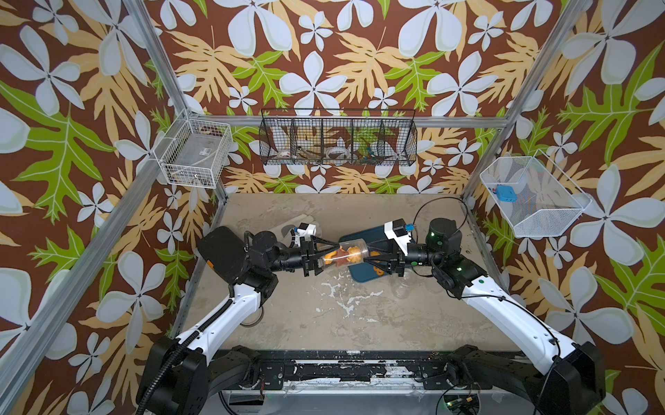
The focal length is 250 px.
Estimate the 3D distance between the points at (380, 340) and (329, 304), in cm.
20.5
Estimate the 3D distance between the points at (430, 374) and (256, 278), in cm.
59.5
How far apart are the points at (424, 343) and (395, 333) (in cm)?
9.3
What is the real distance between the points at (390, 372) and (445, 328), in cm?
24.1
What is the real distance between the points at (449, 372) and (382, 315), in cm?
25.4
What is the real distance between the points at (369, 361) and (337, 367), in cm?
10.2
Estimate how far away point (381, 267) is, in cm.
64.7
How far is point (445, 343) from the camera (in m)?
0.823
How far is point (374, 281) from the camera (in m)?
0.951
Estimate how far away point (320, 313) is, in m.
0.878
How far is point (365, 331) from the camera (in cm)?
84.6
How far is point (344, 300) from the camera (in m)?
0.910
